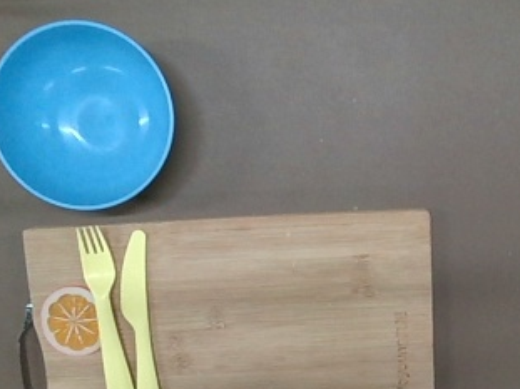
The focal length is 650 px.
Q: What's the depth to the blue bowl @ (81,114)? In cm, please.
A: I'd say 50.2 cm.
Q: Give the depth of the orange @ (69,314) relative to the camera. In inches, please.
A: The camera is 20.8 in from the orange @ (69,314).
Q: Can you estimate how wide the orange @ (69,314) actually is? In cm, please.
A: Best guess: 4.6 cm.
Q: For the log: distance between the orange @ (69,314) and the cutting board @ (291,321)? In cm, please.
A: 18.1 cm
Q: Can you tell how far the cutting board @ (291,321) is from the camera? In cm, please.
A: Its depth is about 53.6 cm.
